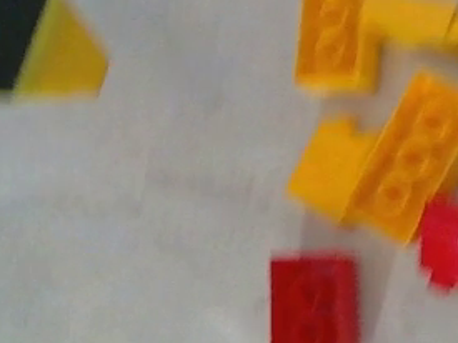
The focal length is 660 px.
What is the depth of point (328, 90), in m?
0.30
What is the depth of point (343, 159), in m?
0.28
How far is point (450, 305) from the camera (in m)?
0.26
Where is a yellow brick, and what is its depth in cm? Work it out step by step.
Position in the image: (425, 147)
Opposite edges: (381, 231), (457, 87)
Size in the image = sqrt((457 - 381)^2 + (231 - 87)^2) = 163 px
True size: about 6.3 cm
Depth = focal length * true size / size in the image = 660 * 6.3 / 163 = 25.5 cm
